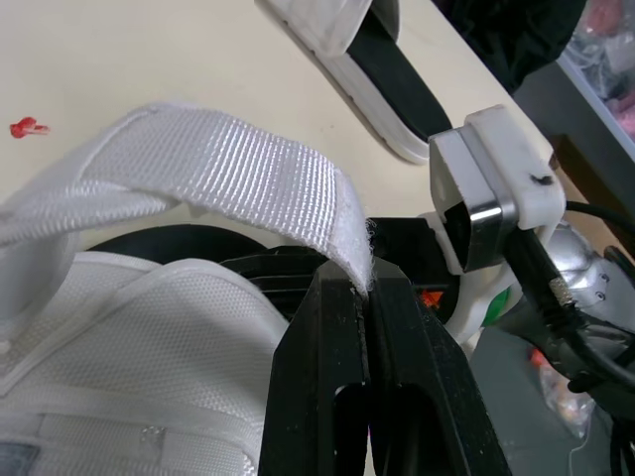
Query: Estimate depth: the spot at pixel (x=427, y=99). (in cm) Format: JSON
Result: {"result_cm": 35.6}
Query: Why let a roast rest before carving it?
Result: Resting lets the juices settle back into the meat so less runs out when it's cut.
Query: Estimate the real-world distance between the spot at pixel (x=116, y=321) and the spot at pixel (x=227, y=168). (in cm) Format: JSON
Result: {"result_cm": 7.4}
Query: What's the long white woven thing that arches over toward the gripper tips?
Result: It's a strap made of white webbing.
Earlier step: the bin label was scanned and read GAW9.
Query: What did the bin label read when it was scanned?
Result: GAW9
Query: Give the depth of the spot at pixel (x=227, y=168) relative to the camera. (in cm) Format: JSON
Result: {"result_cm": 7.0}
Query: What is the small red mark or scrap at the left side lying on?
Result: It's on the cream-coloured tabletop.
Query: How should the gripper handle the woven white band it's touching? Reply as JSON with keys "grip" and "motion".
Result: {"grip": "pinch the band firmly between both fingertips", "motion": "pull slowly and stop if it snags"}
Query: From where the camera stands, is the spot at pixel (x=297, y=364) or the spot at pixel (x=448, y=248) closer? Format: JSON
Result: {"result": "spot at pixel (x=297, y=364)"}
